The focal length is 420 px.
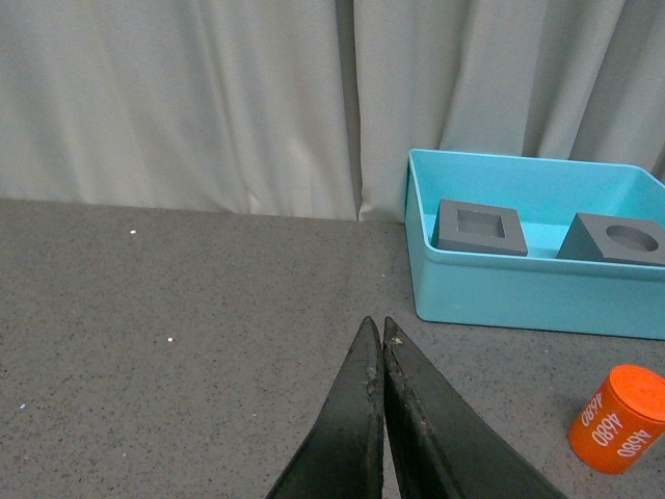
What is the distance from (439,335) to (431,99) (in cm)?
29.8

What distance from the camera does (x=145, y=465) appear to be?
0.32 m

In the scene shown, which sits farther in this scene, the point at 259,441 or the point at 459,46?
the point at 459,46

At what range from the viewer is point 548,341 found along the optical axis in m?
0.44

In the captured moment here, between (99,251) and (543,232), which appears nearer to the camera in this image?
(99,251)

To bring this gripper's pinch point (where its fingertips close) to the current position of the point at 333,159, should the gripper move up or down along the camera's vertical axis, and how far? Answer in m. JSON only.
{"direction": "up", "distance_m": 0.148}

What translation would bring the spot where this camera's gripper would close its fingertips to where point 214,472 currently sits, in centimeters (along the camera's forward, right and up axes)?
(21.4, -10.0, -14.8)

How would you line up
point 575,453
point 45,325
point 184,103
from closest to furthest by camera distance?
point 575,453
point 45,325
point 184,103

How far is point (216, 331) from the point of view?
0.43 m

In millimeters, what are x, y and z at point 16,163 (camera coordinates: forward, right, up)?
(599, -460, 135)

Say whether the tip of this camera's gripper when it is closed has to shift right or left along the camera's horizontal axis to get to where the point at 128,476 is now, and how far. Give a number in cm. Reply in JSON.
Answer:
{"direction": "left", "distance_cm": 16.4}

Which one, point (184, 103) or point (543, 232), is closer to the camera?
point (184, 103)

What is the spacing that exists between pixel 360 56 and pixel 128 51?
0.28 m

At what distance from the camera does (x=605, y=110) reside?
0.54 m

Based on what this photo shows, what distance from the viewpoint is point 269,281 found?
0.50 metres

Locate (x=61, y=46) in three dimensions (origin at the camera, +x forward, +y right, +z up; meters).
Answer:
(0.502, -0.330, 0.256)

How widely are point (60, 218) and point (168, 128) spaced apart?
216 mm

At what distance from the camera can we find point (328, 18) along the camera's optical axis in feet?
1.52

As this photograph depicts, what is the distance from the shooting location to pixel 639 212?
0.55 m

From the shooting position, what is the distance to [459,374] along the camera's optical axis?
39.8cm

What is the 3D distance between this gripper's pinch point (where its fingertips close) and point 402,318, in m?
0.36

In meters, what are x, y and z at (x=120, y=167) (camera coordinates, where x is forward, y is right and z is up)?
(0.591, -0.304, 0.127)

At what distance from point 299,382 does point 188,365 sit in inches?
4.27

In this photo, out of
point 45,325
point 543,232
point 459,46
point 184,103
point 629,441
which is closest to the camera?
point 629,441

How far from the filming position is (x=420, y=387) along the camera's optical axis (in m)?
0.07

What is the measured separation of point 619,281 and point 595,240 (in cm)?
7.3

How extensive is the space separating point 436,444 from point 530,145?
1.974ft
